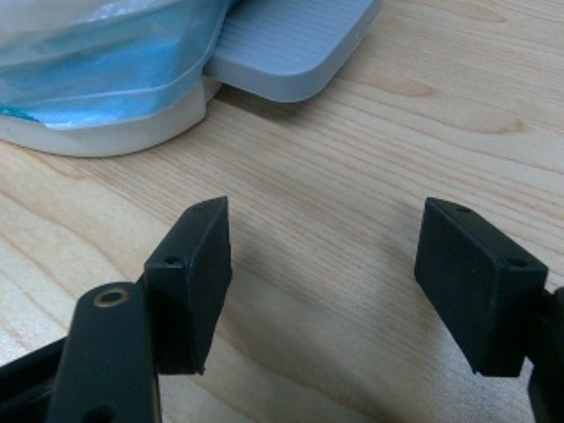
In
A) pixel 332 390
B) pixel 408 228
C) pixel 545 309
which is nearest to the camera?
pixel 545 309

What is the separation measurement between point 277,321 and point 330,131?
0.226 ft

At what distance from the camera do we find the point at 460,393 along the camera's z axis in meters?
0.09

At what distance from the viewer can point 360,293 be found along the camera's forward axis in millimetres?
106

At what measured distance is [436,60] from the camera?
153mm

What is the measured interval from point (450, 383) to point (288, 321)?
43 mm

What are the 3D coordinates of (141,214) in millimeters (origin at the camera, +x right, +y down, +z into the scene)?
(-44, 1, 120)

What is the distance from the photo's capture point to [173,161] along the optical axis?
13.0 centimetres

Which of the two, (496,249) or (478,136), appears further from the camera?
(478,136)

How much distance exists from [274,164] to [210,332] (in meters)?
0.07

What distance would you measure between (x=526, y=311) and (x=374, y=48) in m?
0.12

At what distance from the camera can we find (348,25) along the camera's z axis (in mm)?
115

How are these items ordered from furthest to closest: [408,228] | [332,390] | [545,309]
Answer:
1. [408,228]
2. [332,390]
3. [545,309]

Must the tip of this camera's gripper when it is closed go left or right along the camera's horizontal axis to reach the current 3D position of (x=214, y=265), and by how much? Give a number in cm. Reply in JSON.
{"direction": "left", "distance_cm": 2.4}

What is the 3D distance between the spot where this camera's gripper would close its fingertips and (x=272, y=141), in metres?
0.04

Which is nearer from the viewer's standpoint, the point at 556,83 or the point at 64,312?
the point at 64,312

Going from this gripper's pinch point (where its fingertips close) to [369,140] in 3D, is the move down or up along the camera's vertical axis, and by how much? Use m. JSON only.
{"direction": "up", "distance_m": 0.031}

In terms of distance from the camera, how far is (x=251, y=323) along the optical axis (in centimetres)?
10.2

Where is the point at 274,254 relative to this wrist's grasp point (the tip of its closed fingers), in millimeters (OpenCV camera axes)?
(-13, 6, 0)

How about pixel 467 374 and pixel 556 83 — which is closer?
pixel 467 374

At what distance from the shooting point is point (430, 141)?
0.434 feet

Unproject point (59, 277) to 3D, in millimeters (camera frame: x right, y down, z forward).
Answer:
(-64, 19, 110)

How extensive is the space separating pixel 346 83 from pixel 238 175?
58 millimetres

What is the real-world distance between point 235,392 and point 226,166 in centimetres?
6.9

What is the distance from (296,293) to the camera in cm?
10.6

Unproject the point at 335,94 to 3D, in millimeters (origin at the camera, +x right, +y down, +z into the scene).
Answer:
(20, -44, 144)

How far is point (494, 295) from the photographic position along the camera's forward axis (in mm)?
66
